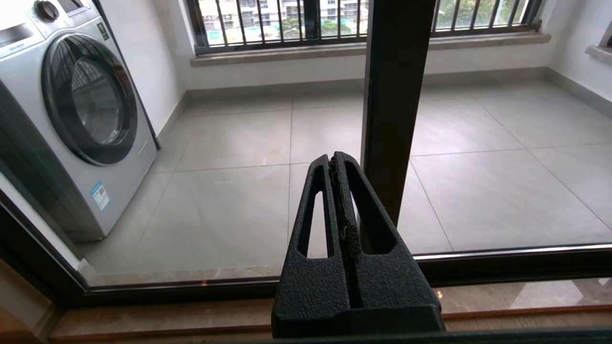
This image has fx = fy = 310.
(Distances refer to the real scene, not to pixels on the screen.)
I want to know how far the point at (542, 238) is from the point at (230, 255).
Roughly 123.8 centimeters.
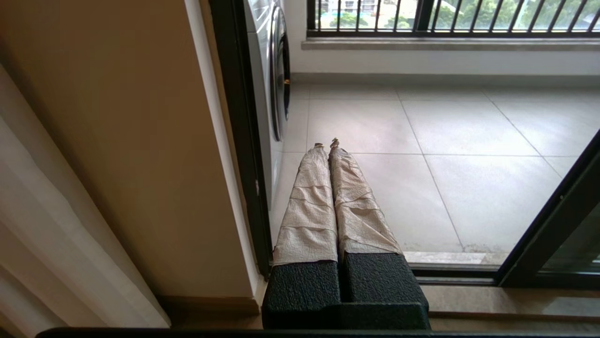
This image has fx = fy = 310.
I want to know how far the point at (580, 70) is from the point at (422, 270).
Roughly 240.2 centimeters.
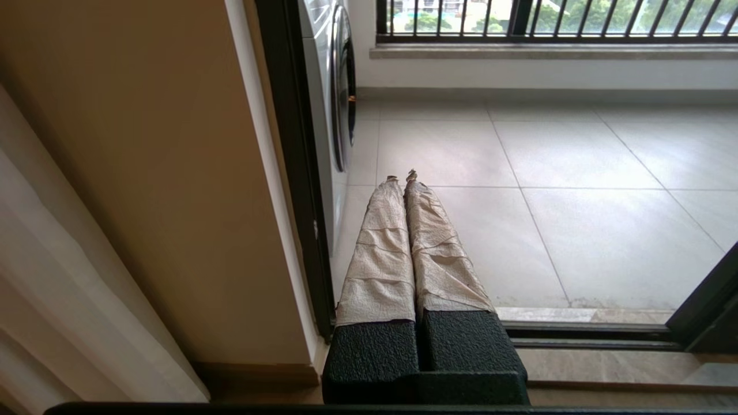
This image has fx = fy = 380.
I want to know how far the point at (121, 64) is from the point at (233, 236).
Roughly 21.6 centimeters.
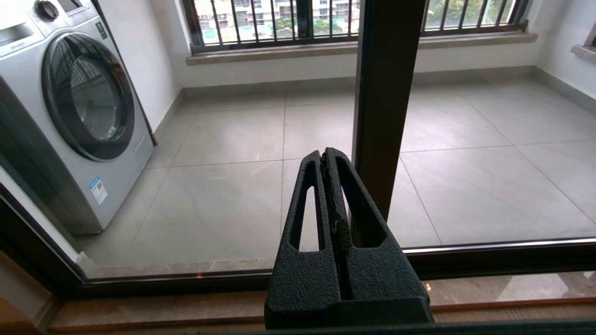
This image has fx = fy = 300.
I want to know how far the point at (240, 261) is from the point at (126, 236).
Roughly 56.4 centimeters.
